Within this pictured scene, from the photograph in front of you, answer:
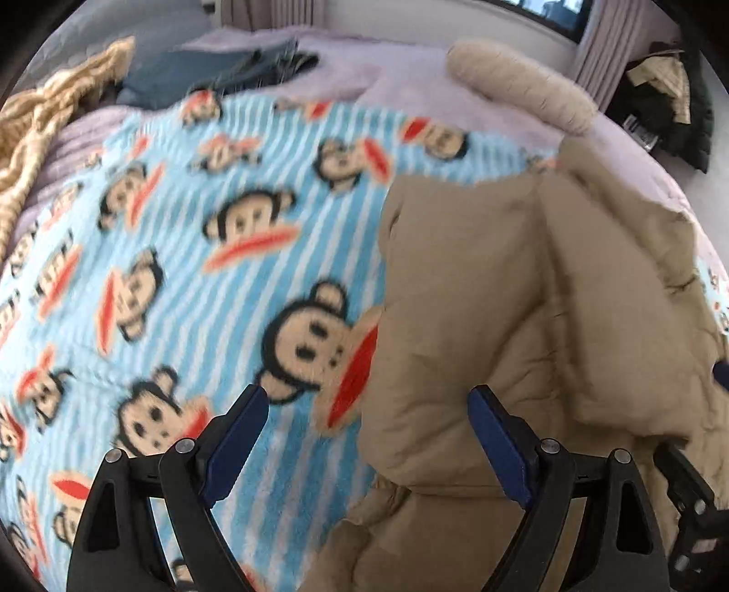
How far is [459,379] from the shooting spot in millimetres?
114

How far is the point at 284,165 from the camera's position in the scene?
0.21m

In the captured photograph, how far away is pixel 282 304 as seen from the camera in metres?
0.16

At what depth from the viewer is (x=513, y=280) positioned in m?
0.12

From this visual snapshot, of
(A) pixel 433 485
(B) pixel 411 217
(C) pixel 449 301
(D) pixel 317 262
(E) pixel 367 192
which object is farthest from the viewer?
(E) pixel 367 192

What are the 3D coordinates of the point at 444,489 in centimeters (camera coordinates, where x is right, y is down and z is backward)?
(3.3, 7.6, -9.9)

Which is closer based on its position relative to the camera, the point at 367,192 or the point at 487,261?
the point at 487,261

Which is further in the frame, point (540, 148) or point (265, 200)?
point (540, 148)

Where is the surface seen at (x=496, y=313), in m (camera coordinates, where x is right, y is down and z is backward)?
(0.059, 0.001, -0.120)

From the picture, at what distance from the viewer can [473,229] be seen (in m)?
0.13

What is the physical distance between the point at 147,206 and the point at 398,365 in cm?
24.0

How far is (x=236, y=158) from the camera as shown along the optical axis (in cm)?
21.0

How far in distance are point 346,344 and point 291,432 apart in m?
0.06

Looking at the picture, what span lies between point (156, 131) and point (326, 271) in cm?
29.9

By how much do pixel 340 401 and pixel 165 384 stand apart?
10.3cm

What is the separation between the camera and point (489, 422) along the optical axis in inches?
3.36

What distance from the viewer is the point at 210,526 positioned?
40 millimetres

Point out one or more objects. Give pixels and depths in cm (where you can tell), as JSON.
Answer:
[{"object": "dark coat", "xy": [665, 105]}, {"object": "tan knitted throw", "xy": [41, 122]}, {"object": "large tan padded jacket", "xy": [523, 296], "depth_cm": 12.3}]
